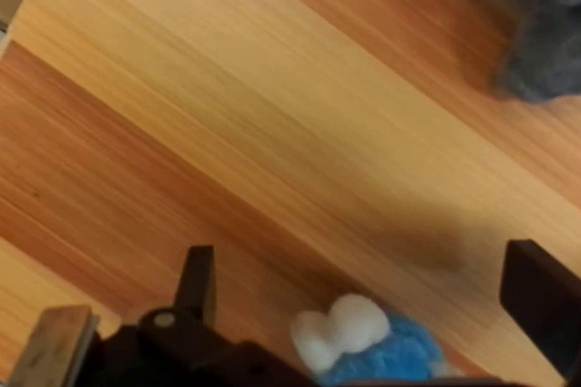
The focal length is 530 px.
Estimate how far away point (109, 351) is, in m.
0.112
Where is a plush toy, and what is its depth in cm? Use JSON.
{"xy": [359, 345], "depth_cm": 16.5}
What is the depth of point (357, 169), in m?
0.171
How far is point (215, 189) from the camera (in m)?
0.176
